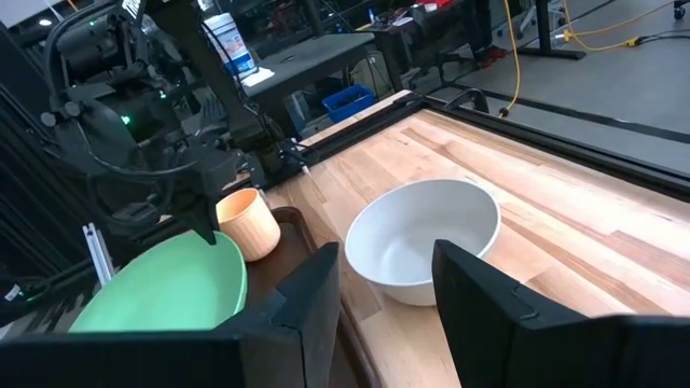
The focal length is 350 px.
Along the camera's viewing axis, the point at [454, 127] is 67.9 cm out.
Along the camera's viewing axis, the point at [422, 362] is 31.9 cm out.
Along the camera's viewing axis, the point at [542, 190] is 44.4 cm out.
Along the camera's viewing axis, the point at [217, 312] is 38.5 cm out.
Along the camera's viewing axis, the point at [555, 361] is 5.0 cm out.
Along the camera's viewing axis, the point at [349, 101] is 361.1 cm out.
